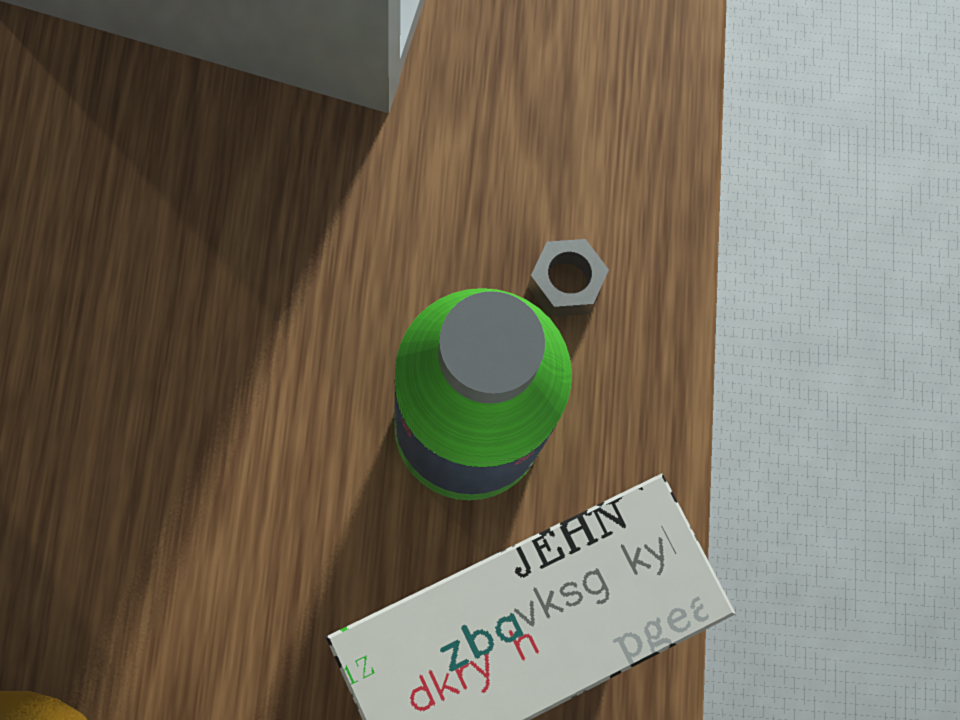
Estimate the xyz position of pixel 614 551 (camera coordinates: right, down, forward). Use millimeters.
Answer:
(32, 45, 306)

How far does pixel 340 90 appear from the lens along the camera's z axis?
1.653ft

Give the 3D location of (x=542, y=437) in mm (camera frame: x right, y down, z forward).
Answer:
(19, 24, 397)

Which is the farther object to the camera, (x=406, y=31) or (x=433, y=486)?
(x=406, y=31)

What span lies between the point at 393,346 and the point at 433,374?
0.11 m

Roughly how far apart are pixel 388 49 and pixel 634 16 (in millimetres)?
121

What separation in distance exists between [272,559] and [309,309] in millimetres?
94

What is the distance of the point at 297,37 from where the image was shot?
0.47 meters

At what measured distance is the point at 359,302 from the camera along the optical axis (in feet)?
1.61

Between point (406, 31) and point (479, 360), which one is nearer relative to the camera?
point (479, 360)

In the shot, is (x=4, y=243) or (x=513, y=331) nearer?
(x=513, y=331)

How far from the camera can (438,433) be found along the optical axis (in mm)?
391

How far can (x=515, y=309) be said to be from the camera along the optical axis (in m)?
0.37

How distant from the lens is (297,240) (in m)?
0.50

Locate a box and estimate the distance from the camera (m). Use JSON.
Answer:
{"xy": [538, 617], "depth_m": 0.301}

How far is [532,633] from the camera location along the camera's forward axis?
0.30 meters

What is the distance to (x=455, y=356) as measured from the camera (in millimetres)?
365

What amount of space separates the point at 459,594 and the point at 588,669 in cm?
3.4
